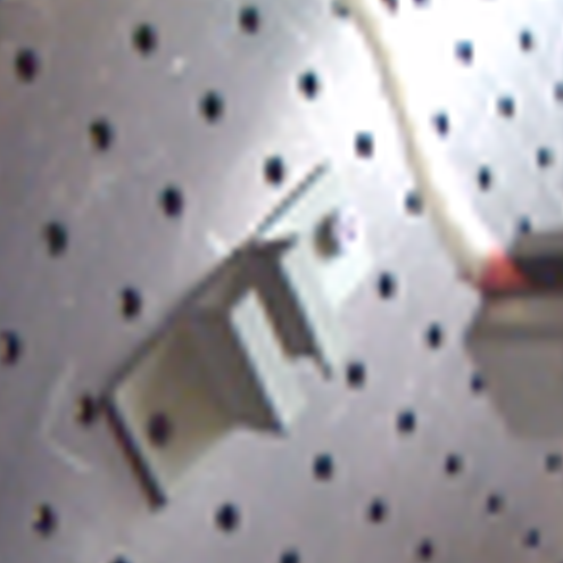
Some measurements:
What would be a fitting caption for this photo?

Angular bracket on a perforated panel

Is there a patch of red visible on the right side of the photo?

Yes, there is a small red patch on the right side.

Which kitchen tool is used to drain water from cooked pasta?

A colander is used to drain cooked pasta.

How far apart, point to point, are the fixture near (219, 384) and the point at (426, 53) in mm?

115mm

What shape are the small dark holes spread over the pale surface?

The holes are round.

